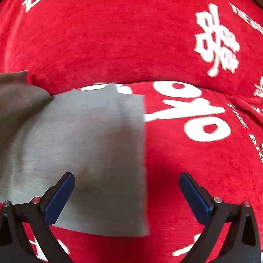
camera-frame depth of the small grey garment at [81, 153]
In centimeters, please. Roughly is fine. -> 17 cm
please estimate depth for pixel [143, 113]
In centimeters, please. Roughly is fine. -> 22 cm
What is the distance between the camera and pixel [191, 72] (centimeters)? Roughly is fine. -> 26 cm
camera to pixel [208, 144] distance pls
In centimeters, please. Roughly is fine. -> 18 cm
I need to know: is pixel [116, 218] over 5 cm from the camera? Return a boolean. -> true
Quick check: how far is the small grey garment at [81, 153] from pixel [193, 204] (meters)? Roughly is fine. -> 0.15 m
